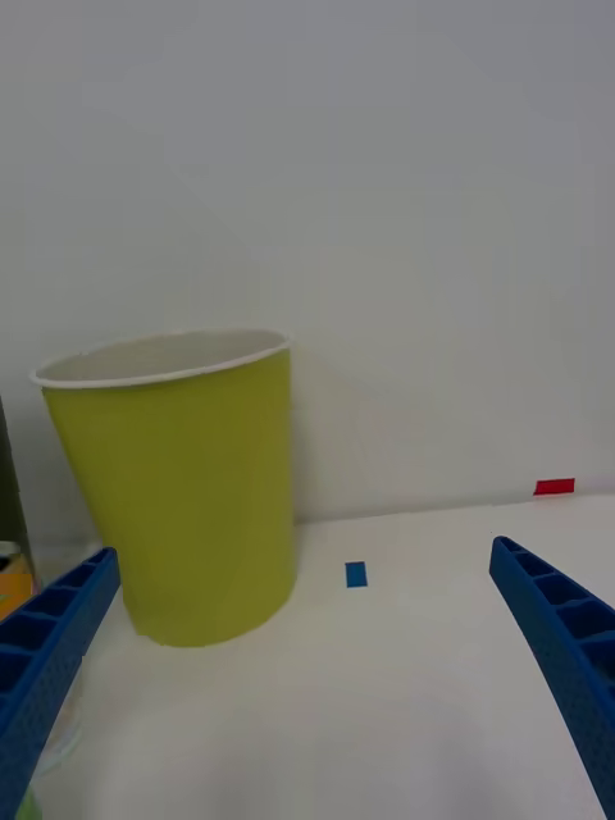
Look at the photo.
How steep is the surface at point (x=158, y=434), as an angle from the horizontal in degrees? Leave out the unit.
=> 80
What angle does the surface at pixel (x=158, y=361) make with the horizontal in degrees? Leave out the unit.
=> 65
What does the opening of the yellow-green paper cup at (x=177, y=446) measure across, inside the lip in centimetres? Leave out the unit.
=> 20.0
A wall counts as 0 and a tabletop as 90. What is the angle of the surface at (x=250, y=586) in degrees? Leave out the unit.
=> 4
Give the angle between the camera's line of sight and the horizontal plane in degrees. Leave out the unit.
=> 18
